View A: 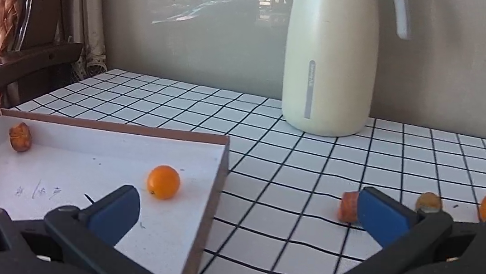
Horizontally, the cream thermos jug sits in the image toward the right.
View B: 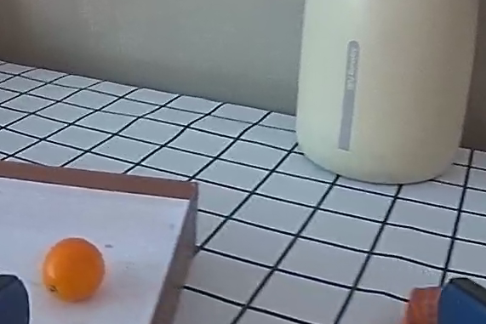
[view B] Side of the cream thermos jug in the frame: right.
